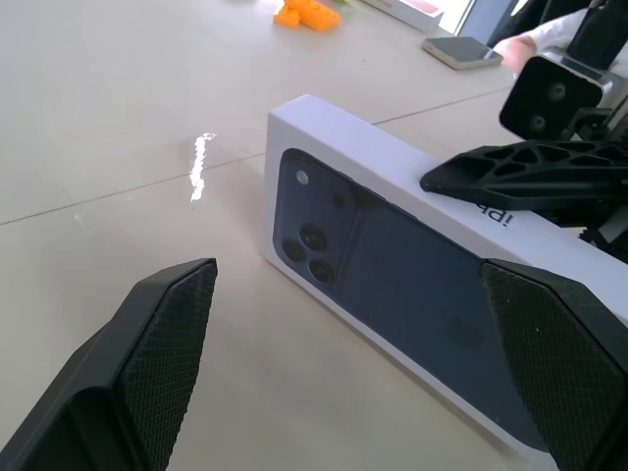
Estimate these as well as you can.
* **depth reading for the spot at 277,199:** 18.4 centimetres
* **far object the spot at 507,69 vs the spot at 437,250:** the spot at 507,69
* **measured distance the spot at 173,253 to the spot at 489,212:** 15.5 centimetres
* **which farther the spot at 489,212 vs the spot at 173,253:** the spot at 173,253
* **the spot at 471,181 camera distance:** 13.4 centimetres
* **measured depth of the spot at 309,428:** 16.5 centimetres
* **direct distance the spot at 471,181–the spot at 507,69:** 60.4 centimetres
